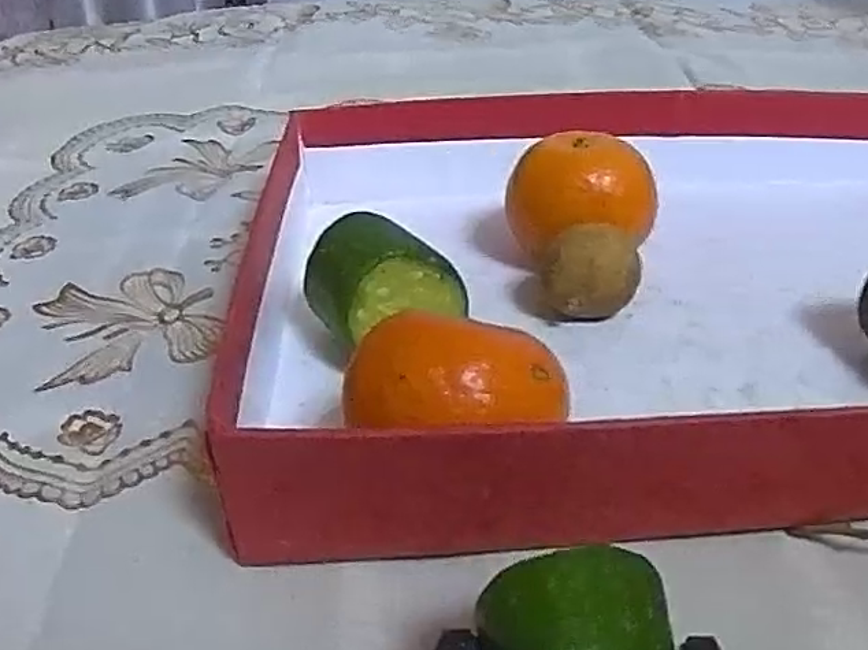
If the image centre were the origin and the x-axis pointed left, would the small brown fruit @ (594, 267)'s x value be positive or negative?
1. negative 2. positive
1
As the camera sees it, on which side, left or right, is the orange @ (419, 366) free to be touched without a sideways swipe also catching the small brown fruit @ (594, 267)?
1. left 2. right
1
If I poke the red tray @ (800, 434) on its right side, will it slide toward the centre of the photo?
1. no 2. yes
2
